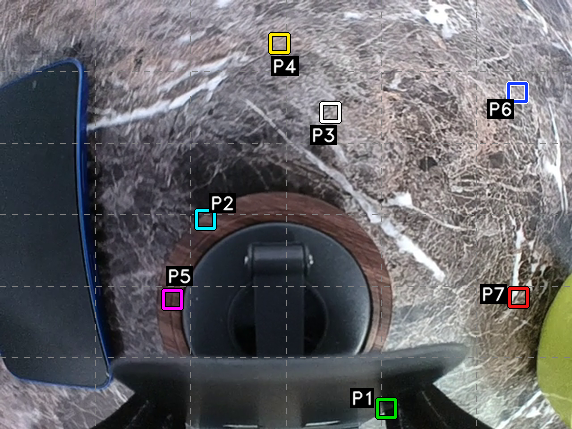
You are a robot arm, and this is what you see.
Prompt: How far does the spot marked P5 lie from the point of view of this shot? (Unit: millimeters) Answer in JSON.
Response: {"value_mm": 103}

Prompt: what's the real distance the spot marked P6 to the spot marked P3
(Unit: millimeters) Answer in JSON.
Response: {"value_mm": 125}

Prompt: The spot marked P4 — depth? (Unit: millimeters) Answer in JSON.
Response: {"value_mm": 122}

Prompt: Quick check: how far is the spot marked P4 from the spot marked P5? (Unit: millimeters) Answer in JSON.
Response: {"value_mm": 115}

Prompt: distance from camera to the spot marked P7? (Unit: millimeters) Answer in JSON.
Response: {"value_mm": 129}

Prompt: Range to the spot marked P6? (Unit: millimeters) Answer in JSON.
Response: {"value_mm": 134}

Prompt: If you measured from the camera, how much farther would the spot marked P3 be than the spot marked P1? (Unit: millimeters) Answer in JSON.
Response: {"value_mm": 48}

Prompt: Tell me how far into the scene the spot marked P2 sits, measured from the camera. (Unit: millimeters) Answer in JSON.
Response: {"value_mm": 107}

